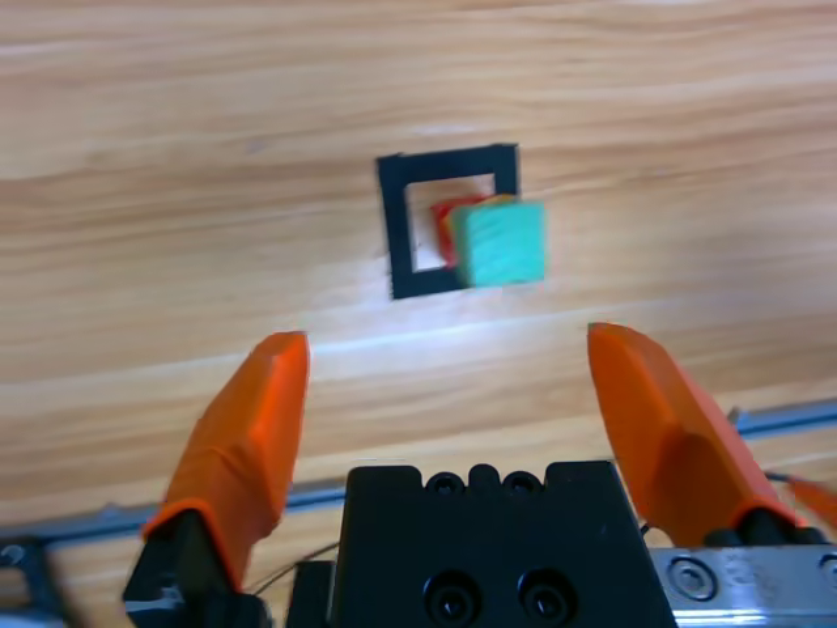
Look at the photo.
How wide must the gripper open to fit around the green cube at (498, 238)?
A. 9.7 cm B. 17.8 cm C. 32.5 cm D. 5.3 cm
D. 5.3 cm
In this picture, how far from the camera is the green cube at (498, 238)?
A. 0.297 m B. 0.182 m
A. 0.297 m
